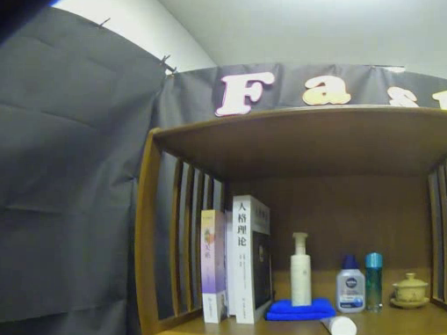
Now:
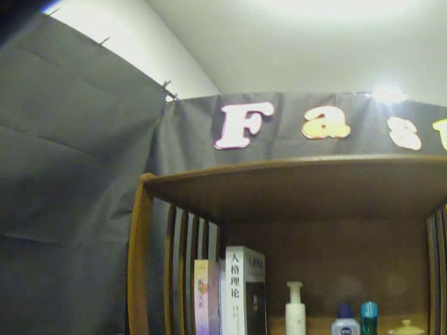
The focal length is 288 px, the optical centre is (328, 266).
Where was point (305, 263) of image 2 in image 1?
[309, 217]
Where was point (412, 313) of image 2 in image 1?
[416, 266]
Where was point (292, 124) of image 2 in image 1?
[293, 92]
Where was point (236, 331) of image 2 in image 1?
[243, 281]
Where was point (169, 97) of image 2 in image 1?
[168, 70]
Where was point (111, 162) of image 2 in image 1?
[112, 133]
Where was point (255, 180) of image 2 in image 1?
[263, 131]
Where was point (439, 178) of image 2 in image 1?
[440, 131]
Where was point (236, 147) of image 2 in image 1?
[237, 113]
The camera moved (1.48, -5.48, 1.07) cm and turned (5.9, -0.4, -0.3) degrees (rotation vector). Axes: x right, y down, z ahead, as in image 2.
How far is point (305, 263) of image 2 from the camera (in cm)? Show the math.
Match in image 1: (309, 217)
Lens distortion: too large to triangulate
Estimated depth ~ 70.8 cm
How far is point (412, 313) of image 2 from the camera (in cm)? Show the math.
Match in image 1: (416, 266)
Lens distortion: too large to triangulate
Estimated depth ~ 67.5 cm
